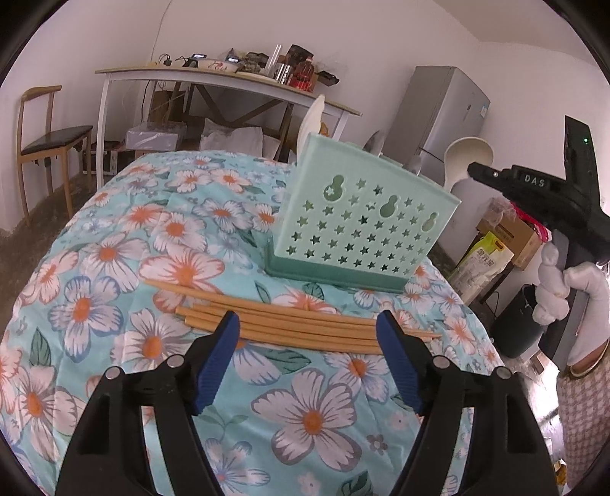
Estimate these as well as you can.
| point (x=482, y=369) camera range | 203mm |
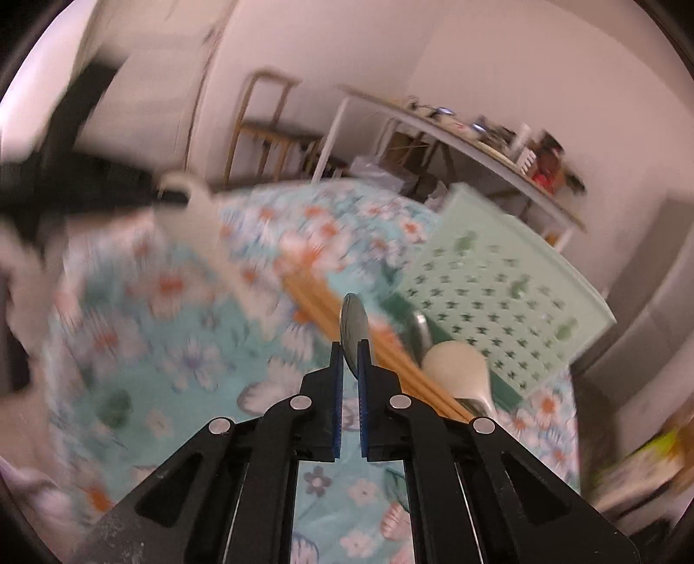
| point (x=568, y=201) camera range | 1433mm |
